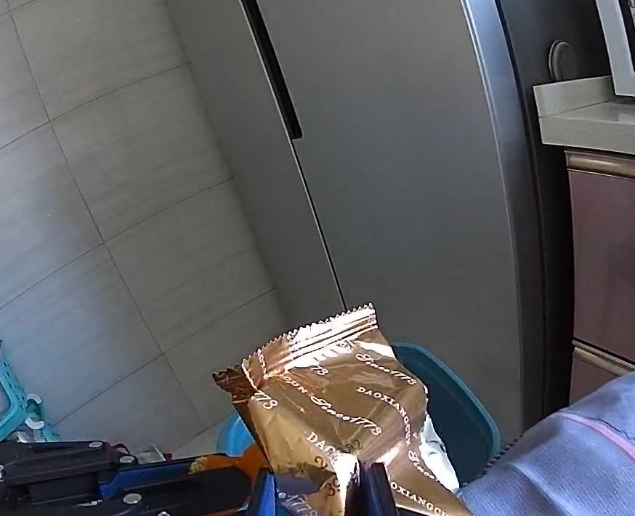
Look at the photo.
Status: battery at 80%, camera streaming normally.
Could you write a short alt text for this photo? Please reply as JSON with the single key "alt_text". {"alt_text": "A gripper holds a shiny gold-brown wrapper above a teal bin, with a tall grey appliance and a tiled floor behind it."}
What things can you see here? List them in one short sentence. I can see a shiny gold-brown wrapper, a gripper, a teal bin, a large grey appliance, a tiled floor, a pale countertop and some blue fabric.
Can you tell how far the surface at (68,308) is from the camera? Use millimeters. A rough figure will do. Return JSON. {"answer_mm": 1156}
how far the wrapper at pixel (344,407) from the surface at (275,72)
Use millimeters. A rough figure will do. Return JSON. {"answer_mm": 910}
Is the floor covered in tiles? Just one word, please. Yes
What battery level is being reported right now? It's at 80%.
